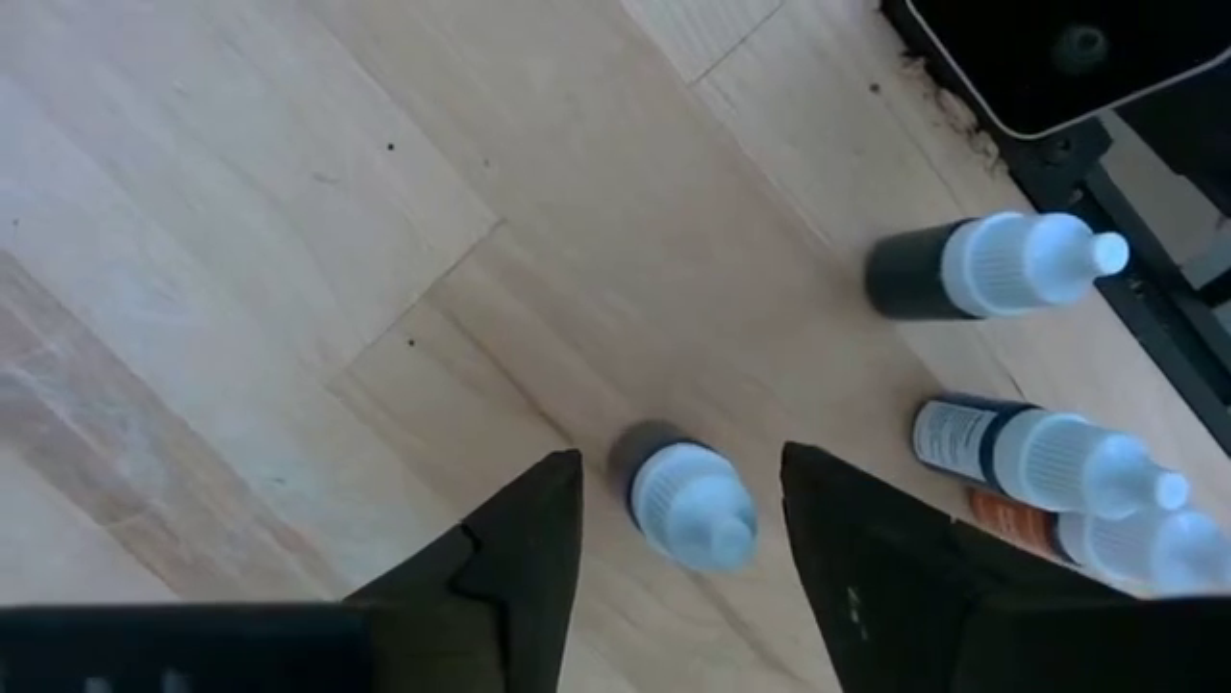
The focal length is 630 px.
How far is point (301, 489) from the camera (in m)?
0.118
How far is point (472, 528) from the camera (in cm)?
7.4
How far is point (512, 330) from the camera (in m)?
0.123
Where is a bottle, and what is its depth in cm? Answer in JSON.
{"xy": [997, 266], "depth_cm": 9.9}
